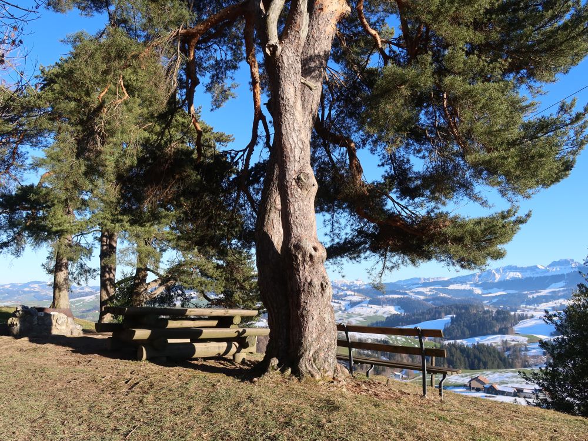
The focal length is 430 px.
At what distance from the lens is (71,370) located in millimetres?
6289

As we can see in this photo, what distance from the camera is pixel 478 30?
810 centimetres

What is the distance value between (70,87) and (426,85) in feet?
33.5

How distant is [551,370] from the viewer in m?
13.6

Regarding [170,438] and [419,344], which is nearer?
[170,438]

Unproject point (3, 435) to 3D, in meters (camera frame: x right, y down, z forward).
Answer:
(-2.67, 1.98, 3.95)

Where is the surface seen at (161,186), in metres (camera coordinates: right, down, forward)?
(-2.92, -0.76, 9.49)

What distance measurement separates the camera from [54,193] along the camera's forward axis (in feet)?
41.4

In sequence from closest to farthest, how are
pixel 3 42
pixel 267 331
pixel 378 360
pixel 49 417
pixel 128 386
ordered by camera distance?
pixel 3 42 < pixel 49 417 < pixel 128 386 < pixel 378 360 < pixel 267 331

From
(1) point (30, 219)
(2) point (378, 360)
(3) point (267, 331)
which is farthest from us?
(1) point (30, 219)

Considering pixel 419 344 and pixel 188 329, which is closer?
pixel 419 344

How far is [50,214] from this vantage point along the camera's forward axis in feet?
42.4

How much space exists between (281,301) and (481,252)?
430 centimetres

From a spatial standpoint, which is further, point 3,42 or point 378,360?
point 378,360

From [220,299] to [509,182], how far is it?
10.6 m

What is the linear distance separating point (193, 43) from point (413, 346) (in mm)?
7083

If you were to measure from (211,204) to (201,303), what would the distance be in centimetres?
777

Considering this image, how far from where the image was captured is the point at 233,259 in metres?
13.6

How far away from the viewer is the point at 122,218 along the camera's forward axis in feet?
40.7

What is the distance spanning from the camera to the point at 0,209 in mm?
14586

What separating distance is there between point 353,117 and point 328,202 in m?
1.98

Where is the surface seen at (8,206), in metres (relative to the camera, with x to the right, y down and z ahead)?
(-9.48, -0.46, 14.24)

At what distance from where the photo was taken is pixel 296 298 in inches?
224
